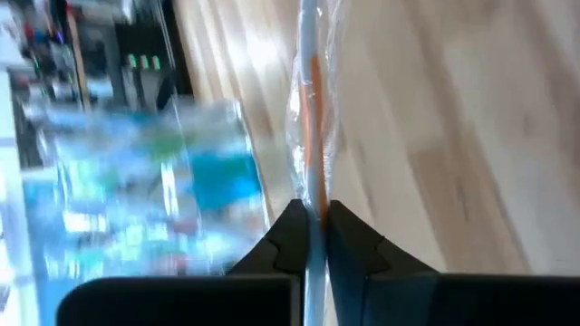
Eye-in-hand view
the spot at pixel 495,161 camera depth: 6.0 inches
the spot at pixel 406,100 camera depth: 7.4 inches
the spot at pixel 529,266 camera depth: 5.7 inches
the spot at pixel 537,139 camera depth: 5.4 inches
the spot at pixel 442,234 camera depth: 7.0 inches
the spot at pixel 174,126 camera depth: 12.8 inches
